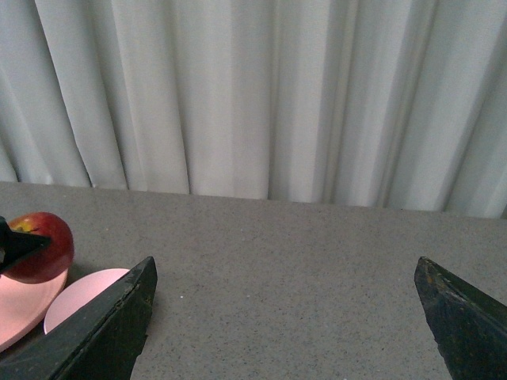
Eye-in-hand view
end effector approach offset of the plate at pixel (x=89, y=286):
22.6 cm
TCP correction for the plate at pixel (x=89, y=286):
left by 23.1 cm and down by 25.0 cm
